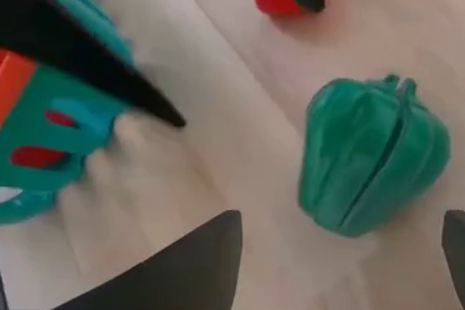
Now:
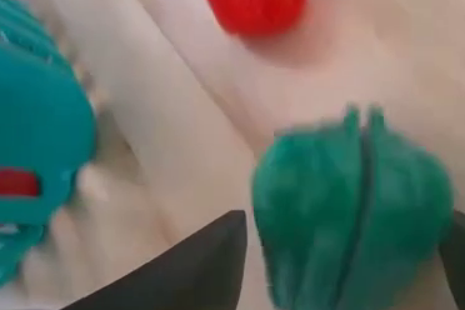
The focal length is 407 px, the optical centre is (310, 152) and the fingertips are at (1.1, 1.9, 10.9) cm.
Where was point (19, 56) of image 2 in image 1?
[82, 8]
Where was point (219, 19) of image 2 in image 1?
[257, 1]
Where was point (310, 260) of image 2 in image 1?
[339, 177]
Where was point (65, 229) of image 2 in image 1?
[102, 169]
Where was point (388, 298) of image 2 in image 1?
[388, 215]
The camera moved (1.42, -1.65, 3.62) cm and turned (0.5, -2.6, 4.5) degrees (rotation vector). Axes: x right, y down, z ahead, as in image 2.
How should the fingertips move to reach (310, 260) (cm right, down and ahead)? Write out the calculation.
In image 1: (339, 177)
Lens distortion: small
Without the rotation = (339, 177) rotated by (-0.5, 2.6, -4.5) degrees = (360, 178)
Disparity in y = 178 - 260 = -82 px
Pixels from centre = 178 - 152 = 26 px
Depth = (focal length * move down - pixels from centre * move ahead) / disparity = (407 * (-1.65) - 26 * 3.62) / (-82) = (-671.55 - 94.12) / (-82) = -765.67 / (-82) = 9.3 cm
Right of the camera = (x - centre x) * depth / focal length = (310 - 310) * 9.3 / 407 = 0.0 cm
Down from the camera = (y - centre y) * depth / focal length = (260 - 152) * 9.3 / 407 = 2.5 cm
From the fingertips = (right, down, depth) - fingertips = (0.0, 2.5, 9.3) - (1.1, 1.9, 10.9) = (-1.1, 0.6, -1.6) cm
Between the fingers? yes
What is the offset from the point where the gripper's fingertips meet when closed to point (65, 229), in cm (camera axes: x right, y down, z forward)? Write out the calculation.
In image 1: (102, 169)
Lens distortion: small
Without the rotation = (102, 169) rotated by (-0.5, 2.6, -4.5) degrees = (127, 187)
Disparity in x = 127 - 65 = 62 px
Pixels from centre = 127 - 310 = -183 px
Depth = (focal length * move right - pixels from centre * move ahead) / disparity = (407 * 1.42 - (-183) * 3.62) / 62 = (577.94 - (-662.46)) / 62 = 1240.4 / 62 = 20.0 cm
Right of the camera: about -12.2 cm
Down from the camera: about 3.8 cm
From the fingertips = (right, down, depth) - fingertips = (-12.2, 3.8, 20.0) - (1.1, 1.9, 10.9) = (-13.3, 1.9, 9.1) cm
Between the fingers? no
